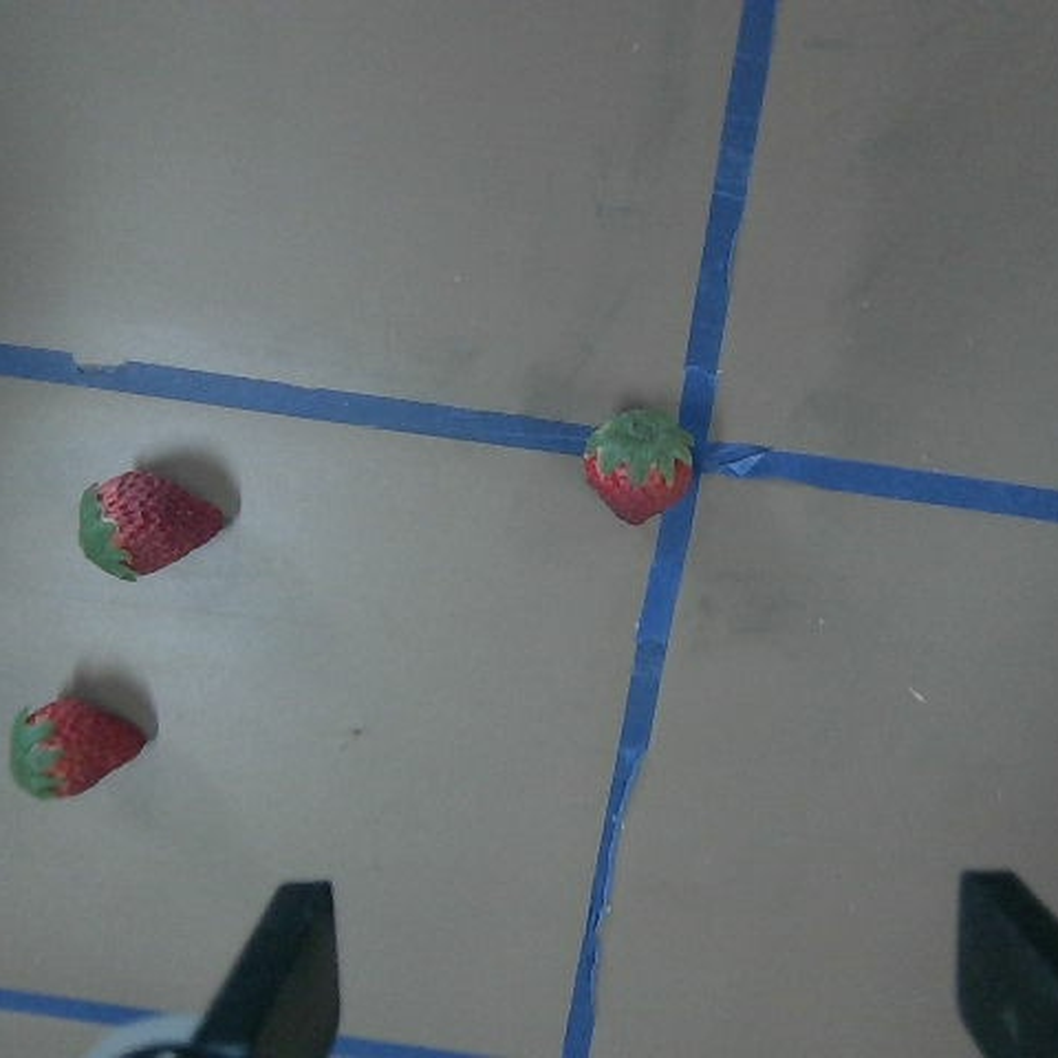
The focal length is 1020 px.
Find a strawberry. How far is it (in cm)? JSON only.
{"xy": [640, 450], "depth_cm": 28.6}
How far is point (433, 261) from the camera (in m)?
0.30
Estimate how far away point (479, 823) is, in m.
0.35
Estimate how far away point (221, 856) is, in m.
0.36
